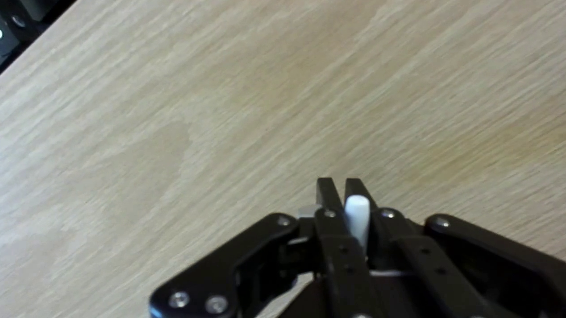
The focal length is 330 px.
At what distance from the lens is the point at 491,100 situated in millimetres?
175

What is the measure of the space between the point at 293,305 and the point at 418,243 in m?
0.043

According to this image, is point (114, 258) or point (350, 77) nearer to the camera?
point (350, 77)

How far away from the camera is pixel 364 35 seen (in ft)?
0.563

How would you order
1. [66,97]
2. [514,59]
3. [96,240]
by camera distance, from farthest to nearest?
1. [96,240]
2. [66,97]
3. [514,59]

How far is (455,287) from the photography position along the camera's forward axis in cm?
7.9

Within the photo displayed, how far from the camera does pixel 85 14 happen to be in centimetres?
17.9

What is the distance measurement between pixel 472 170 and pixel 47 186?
25.5 cm

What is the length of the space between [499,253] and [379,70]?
0.351 feet

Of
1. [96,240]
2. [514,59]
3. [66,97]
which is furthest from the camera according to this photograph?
[96,240]

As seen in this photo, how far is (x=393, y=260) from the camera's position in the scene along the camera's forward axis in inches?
4.17

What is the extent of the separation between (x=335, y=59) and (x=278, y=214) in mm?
96

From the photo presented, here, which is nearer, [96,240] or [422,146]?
[422,146]

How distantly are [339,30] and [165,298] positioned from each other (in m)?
0.148

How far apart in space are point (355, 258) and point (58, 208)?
0.654 ft

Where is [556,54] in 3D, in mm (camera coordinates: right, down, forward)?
(139, -53, 167)

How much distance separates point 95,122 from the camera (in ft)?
0.631

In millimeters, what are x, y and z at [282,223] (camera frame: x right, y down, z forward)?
(0, 23, 118)

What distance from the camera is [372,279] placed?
0.085 m

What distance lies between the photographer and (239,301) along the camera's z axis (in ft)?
0.294

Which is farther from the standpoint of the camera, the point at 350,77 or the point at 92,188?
the point at 92,188

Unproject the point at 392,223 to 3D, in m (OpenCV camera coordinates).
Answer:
(0.040, 0.024, 0.121)

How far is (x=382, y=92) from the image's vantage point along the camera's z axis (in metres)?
0.178
